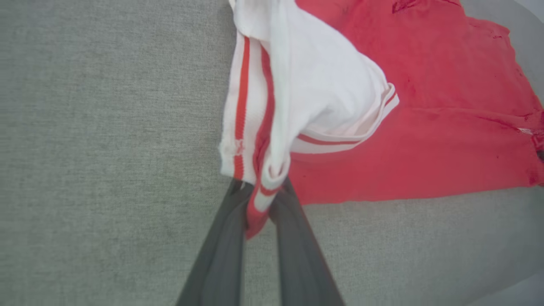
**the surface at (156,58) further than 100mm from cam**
Yep.

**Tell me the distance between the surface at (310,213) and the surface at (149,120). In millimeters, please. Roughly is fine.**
I'd say 137mm.

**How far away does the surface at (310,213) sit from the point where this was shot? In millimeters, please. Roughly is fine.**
164mm from the camera.

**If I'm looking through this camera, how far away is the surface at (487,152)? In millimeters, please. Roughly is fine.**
About 217mm.

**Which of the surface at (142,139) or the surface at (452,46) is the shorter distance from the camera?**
The nearer one is the surface at (142,139).

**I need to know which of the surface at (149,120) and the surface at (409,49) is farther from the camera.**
The surface at (409,49) sits farther back.

